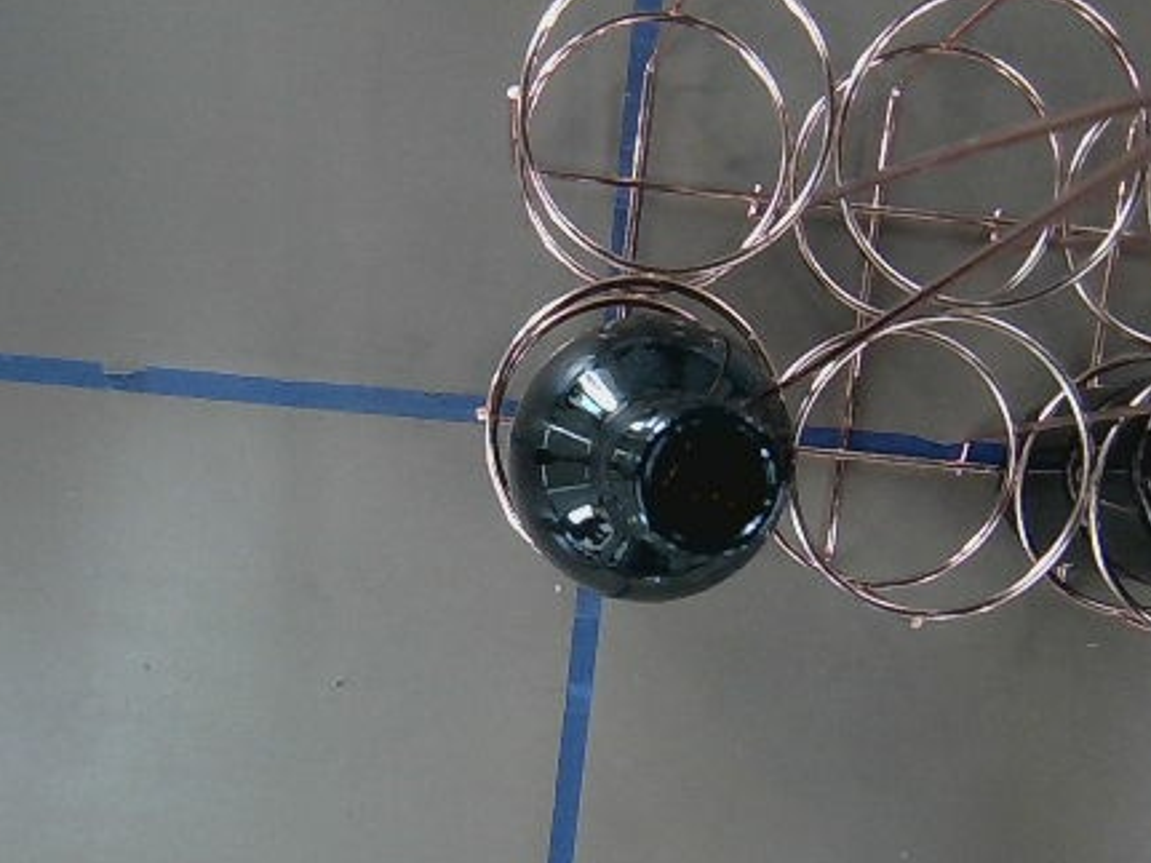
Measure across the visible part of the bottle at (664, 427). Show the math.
True size ≈ 6.9 cm
Opposite edges: (587, 582), (712, 331)
Size in pixels = √((712 - 587)² + (582 - 331)²) = 280 px
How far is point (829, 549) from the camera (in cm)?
46.6
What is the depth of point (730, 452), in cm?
21.0
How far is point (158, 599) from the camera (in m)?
0.475
